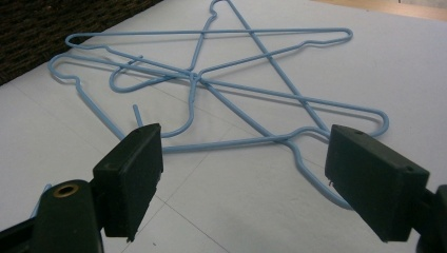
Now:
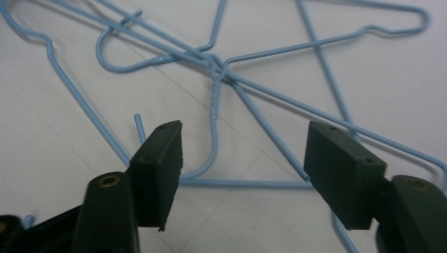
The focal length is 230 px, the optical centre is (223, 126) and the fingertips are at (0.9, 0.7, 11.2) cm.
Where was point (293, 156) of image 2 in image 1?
[258, 124]
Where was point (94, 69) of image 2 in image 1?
[107, 93]
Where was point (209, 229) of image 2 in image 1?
[191, 181]
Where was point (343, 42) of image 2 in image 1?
[289, 53]
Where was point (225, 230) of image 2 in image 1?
[205, 180]
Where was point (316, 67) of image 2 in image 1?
[270, 69]
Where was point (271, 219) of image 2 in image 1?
[243, 168]
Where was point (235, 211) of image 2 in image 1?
[213, 166]
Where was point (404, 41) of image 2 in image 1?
[336, 48]
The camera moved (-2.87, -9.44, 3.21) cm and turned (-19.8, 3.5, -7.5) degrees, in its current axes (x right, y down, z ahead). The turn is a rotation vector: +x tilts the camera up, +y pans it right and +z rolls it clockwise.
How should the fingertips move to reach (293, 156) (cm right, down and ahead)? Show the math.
In image 1: (258, 124)
Lens distortion: small
With the camera's turn undone = (258, 124) rotated by (19.8, -3.5, 7.5) degrees = (251, 46)
Disparity in y = 46 − 156 = -110 px
Pixels from centre = 46 − 126 = -80 px
Depth = (focal length × move down − pixels from centre × move ahead) ÷ disparity = (230 × (-9.44) − (-80) × 3.21) ÷ (-110) = (-2171.2 − (-256.8)) ÷ (-110) = -1914.4 ÷ (-110) = 17.4 cm
Right of the camera = (x − centre x) × depth ÷ focal length = (293 − 223) × 17.4 ÷ 230 = 5.3 cm
Down from the camera = (y − centre y) × depth ÷ focal length = (156 − 126) × 17.4 ÷ 230 = 2.3 cm
Offset = (right, down, depth) − fingertips = (5.3, 2.3, 17.4) − (0.9, 0.7, 11.2) = (4.4, 1.6, 6.2) cm
Would the fingertips close on that exact spot? no
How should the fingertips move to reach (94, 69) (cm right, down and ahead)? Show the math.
In image 1: (107, 93)
Lens distortion: small
With the camera's turn undone = (107, 93) rotated by (19.8, -3.5, 7.5) degrees = (83, -19)
Disparity in y = -19 − 69 = -88 px
Pixels from centre = -19 − 126 = -145 px
Depth = (focal length × move down − pixels from centre × move ahead) ÷ disparity = (230 × (-9.44) − (-145) × 3.21) ÷ (-88) = (-2171.2 − (-465.45)) ÷ (-88) = -1705.75 ÷ (-88) = 19.4 cm
Right of the camera = (x − centre x) × depth ÷ focal length = (94 − 223) × 19.4 ÷ 230 = -10.9 cm
Down from the camera = (y − centre y) × depth ÷ focal length = (69 − 126) × 19.4 ÷ 230 = -4.8 cm
Offset = (right, down, depth) − fingertips = (-10.9, -4.8, 19.4) − (0.9, 0.7, 11.2) = (-11.8, -5.5, 8.2) cm
Would the fingertips close on that exact spot? no
